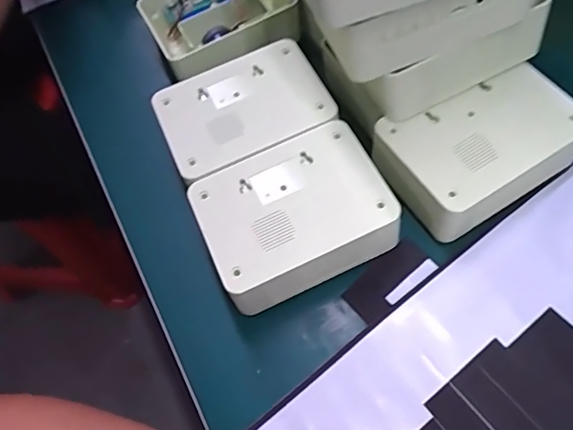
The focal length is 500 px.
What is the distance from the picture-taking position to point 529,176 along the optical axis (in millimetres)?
378

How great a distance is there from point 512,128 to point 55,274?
1.006 metres

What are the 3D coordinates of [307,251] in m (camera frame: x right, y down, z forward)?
(0.015, 0.026, 0.351)

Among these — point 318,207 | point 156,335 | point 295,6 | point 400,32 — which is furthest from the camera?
point 156,335

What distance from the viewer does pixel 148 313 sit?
1206mm

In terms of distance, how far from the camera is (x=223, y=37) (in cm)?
47.6

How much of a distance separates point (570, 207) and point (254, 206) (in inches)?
9.78

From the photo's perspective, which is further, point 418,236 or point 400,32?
point 418,236

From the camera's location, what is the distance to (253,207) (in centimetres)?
37.7

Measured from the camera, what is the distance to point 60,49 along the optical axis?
24.66 inches

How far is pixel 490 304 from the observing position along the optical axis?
0.369m

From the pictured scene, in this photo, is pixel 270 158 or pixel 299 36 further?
pixel 299 36

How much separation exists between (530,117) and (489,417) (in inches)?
8.75

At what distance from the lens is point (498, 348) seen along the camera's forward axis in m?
0.358

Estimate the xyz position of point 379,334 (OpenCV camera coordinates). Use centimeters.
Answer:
(7.0, 8.9, 37.0)

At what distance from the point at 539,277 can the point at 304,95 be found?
0.232 metres

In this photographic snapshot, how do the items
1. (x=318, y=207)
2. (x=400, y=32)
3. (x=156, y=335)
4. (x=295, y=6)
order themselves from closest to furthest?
(x=400, y=32)
(x=318, y=207)
(x=295, y=6)
(x=156, y=335)

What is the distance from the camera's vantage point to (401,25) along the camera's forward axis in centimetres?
32.5

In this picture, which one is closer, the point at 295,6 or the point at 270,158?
the point at 270,158

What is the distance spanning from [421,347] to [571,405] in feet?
0.343

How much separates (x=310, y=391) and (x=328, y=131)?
0.200 meters

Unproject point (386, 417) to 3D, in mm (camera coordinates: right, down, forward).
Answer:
(70, 141, 346)

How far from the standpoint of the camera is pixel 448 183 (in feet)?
1.203
